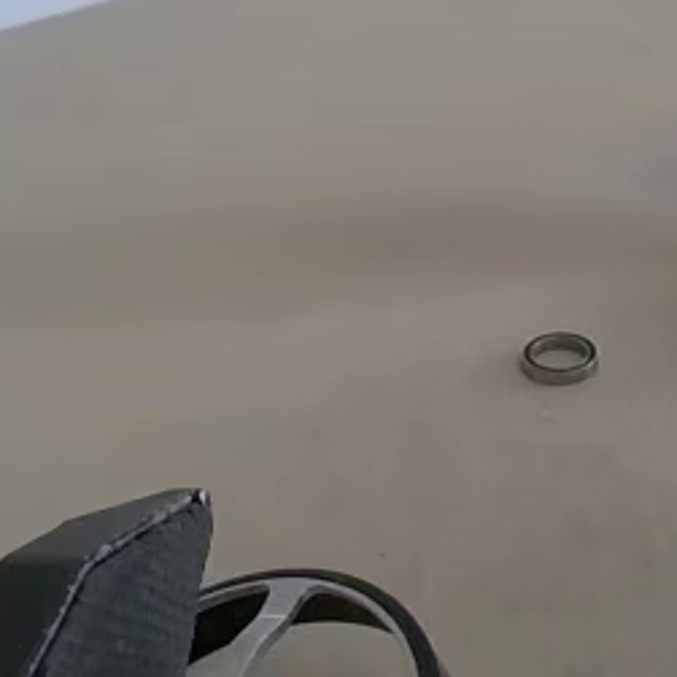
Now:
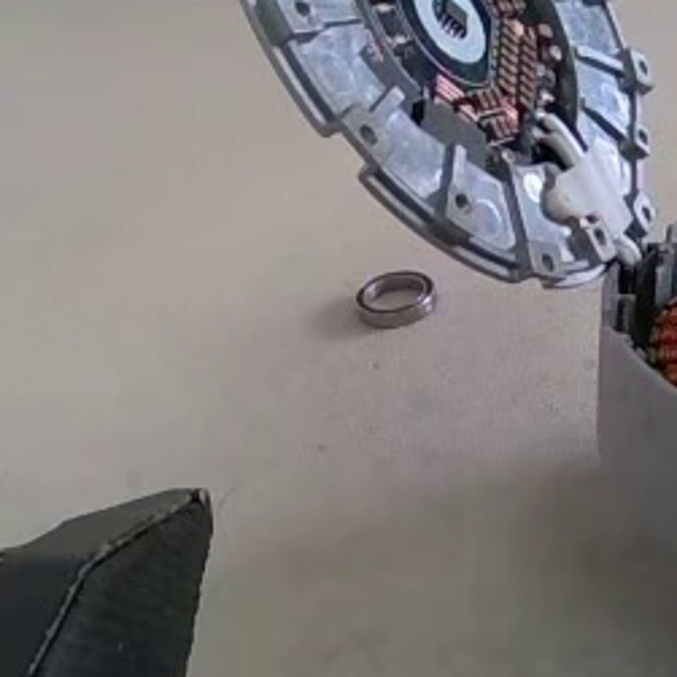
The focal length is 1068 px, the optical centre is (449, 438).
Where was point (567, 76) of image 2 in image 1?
moved
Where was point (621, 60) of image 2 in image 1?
moved
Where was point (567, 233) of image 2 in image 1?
moved
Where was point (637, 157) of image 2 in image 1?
moved
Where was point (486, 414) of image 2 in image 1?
[664, 476]
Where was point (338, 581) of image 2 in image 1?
[548, 621]
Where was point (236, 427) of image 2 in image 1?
[423, 466]
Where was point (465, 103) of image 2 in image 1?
moved
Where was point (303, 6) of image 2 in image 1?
moved
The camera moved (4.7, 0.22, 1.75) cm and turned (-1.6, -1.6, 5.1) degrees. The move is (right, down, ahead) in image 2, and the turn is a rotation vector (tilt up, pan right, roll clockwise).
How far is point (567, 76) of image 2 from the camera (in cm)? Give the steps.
In image 1: it moved, so can't triangulate
Estimated depth ≈ 17.0 cm
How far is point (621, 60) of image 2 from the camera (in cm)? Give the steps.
In image 1: it moved, so can't triangulate
Estimated depth ≈ 18.0 cm
